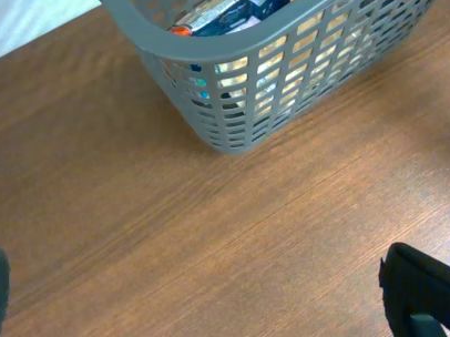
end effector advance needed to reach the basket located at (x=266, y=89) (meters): 0.244
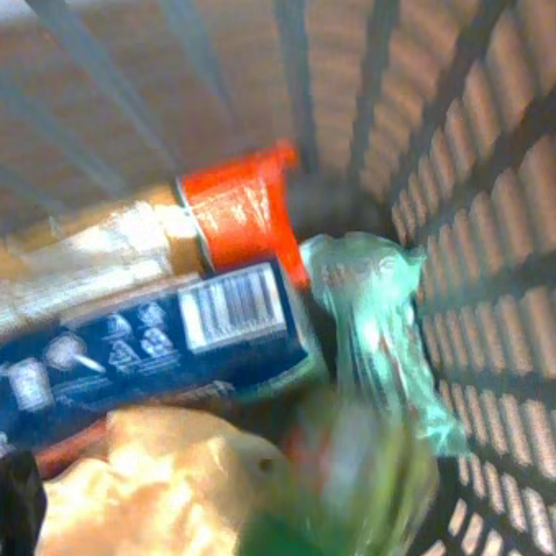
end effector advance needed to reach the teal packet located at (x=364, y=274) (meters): 0.180
